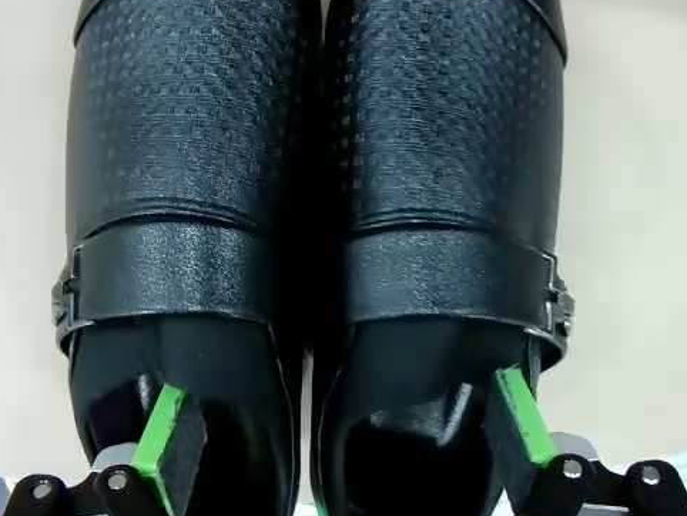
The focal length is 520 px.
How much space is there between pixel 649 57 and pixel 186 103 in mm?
185

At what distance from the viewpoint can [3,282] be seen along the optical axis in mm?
201

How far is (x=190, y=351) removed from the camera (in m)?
0.116

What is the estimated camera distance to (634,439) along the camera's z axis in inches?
10.12

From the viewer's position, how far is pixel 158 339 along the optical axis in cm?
11.6

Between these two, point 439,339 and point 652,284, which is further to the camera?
point 652,284

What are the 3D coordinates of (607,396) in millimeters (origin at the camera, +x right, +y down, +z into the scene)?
(139, 74, 242)

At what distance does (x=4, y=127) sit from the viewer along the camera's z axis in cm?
17.6

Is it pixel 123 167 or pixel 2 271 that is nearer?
pixel 123 167

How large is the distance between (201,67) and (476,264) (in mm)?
85

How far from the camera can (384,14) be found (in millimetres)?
131

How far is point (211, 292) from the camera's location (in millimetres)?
117

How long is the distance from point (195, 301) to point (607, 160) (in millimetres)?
174

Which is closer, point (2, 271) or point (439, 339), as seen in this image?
point (439, 339)

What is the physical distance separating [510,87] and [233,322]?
3.76 inches

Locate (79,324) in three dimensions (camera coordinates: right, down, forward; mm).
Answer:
(-69, 18, 122)

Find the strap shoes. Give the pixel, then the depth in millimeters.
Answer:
(318, 148), 140 millimeters

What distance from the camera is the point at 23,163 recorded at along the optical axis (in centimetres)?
18.2
